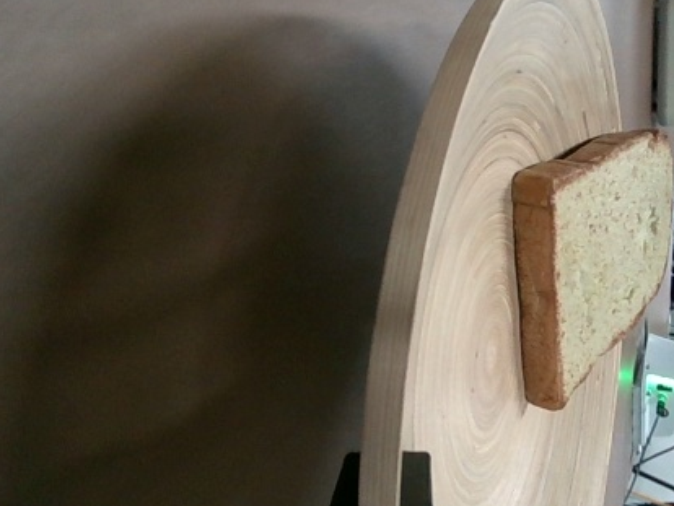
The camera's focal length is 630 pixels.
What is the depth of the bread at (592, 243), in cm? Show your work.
True size ≈ 10.9 cm
Edge pixels: (592, 139), (592, 365)
Size in the image = 365 - 139 = 226 px
Distance from the camera = focal length × true size / size in the image = 630 × 10.9 / 226 = 30.4 cm
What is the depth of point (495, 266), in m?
0.245
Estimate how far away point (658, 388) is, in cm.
118.1
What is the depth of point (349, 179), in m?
0.249
